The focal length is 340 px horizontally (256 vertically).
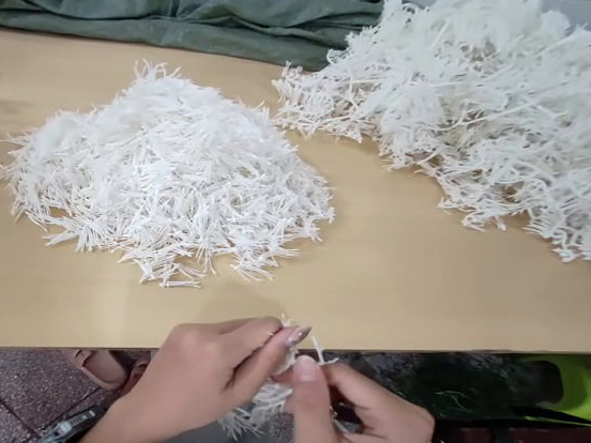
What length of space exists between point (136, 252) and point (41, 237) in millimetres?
84

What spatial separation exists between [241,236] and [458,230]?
25.4 centimetres

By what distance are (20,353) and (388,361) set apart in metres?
1.154

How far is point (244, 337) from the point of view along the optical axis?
165 mm

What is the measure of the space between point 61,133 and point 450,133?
42.8 cm

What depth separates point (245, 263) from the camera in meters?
0.290

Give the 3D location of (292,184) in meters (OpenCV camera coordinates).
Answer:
(-0.007, -0.045, 0.359)

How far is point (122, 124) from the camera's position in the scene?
26.6 centimetres

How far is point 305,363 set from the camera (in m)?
0.168

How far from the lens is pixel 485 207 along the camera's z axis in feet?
1.525

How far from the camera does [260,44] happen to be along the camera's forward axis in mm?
573

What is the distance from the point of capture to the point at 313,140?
481 millimetres

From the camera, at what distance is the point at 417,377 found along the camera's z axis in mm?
1130

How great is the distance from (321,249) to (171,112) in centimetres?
20.8

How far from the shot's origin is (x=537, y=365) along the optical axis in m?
1.434

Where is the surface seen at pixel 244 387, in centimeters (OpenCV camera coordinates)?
(-2.4, 11.6, 16.2)

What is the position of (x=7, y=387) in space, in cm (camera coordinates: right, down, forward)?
(-74.5, 57.3, 62.1)
